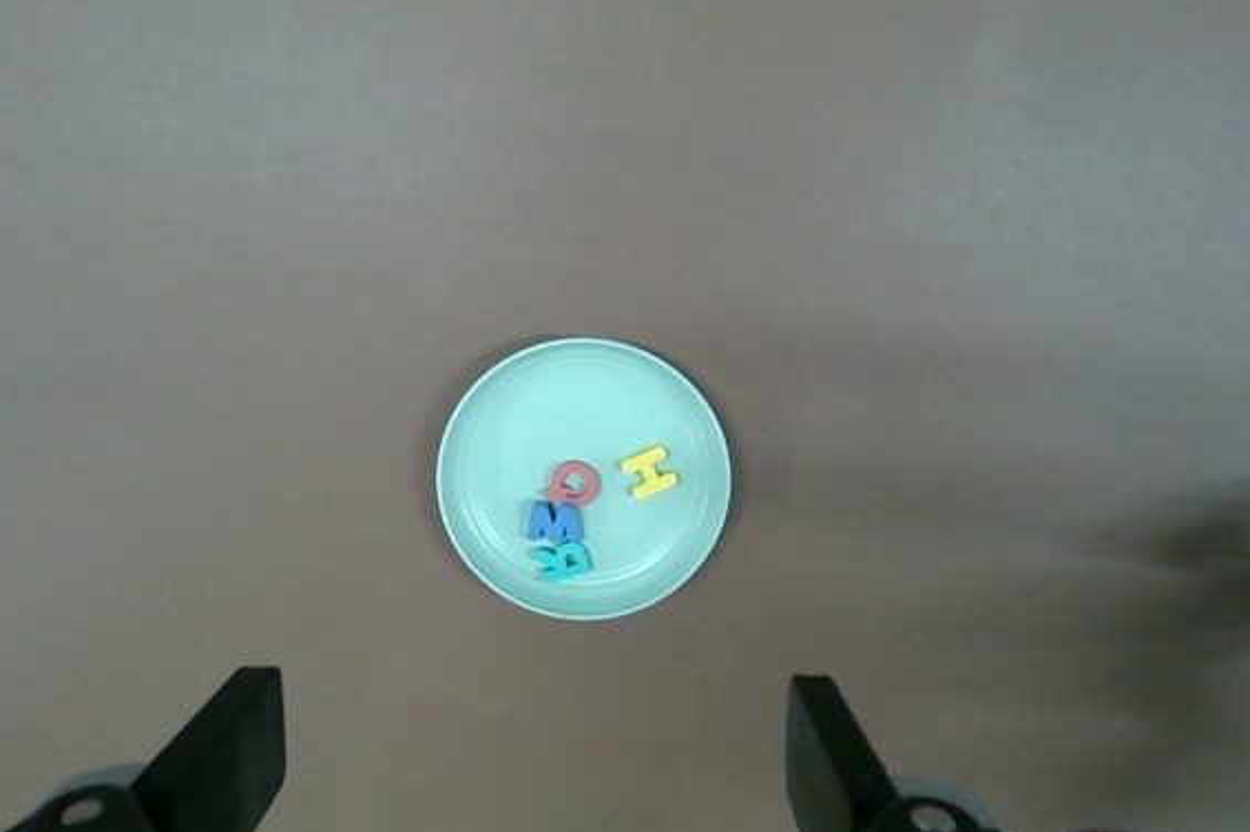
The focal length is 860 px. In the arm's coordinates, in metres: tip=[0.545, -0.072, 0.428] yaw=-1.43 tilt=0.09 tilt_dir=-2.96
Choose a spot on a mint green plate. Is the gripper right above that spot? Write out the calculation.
Mint green plate: at (591, 401)
Spot straight below the gripper: (573, 376)
Offset right in the picture ~ 0.012 m
Offset up in the picture ~ -0.018 m
Picture right, in the arm's axes = (cos(yaw), sin(yaw)) = (cos(-1.43), sin(-1.43)) = (0.140, -0.990)
Picture up, in the arm's axes = (-sin(yaw), cos(yaw)) = (0.990, 0.140)
Move = offset right * picture right + offset up * picture up = 0.012 * (0.140, -0.990) + (-0.018) * (0.990, 0.140) = (-0.016, -0.014) m
Goal = tip + move = (0.545, -0.072) + (-0.016, -0.014) = (0.529, -0.086) m
Length of the move = sqrt((-0.016)**2 + (-0.014)**2) = 0.021 m
Lined up (within 0.02 m)? 0.021 >= 0.02, so no
